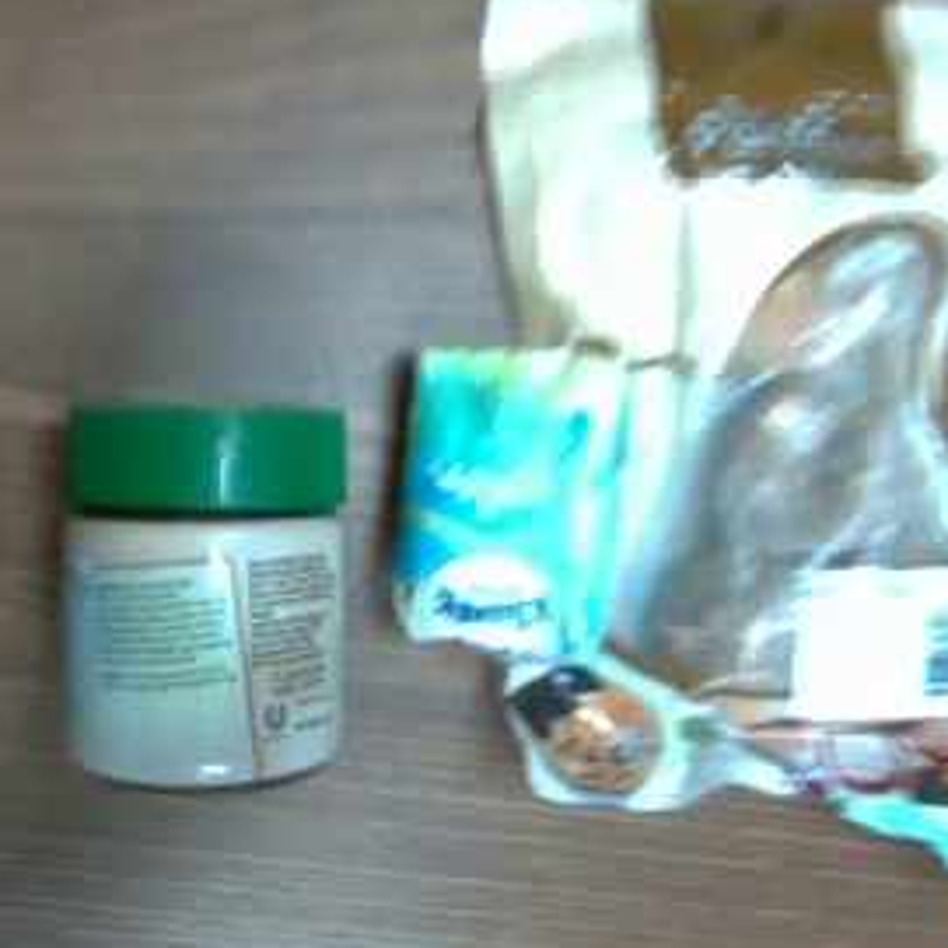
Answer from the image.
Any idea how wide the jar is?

0.061 m

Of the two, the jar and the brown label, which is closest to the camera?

the jar

